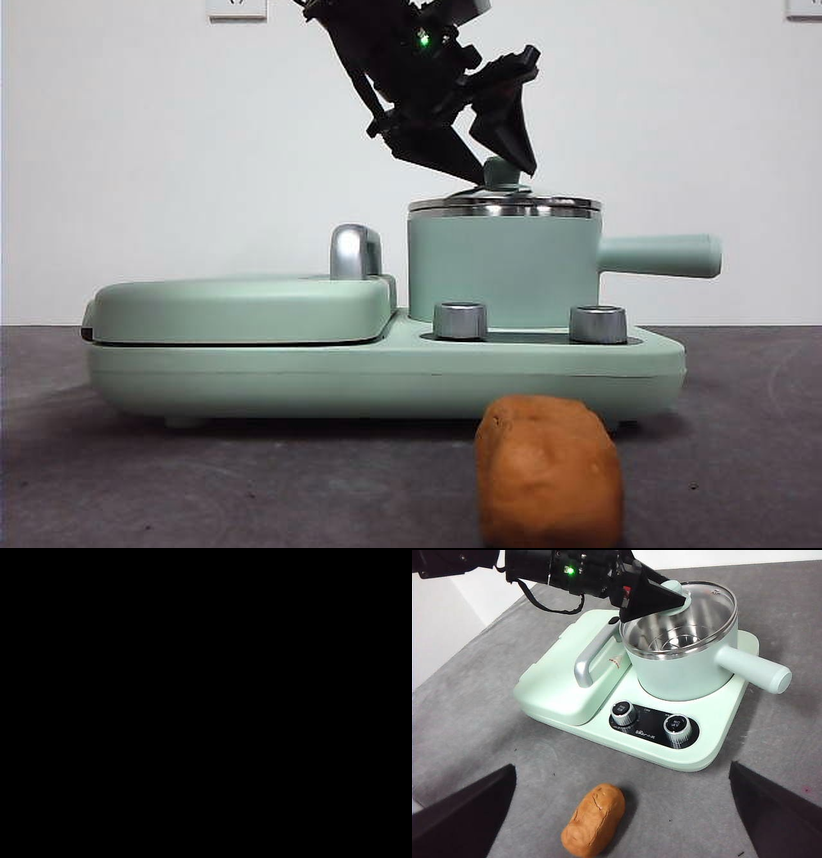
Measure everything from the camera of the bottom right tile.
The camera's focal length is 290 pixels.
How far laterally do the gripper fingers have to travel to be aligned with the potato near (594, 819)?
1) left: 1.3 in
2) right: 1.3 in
1)
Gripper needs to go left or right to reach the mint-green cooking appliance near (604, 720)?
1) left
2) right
1)
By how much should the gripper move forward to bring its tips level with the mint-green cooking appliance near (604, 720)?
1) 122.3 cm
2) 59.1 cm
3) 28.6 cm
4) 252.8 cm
3)
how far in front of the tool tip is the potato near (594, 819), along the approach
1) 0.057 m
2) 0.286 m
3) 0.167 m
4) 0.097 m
3)
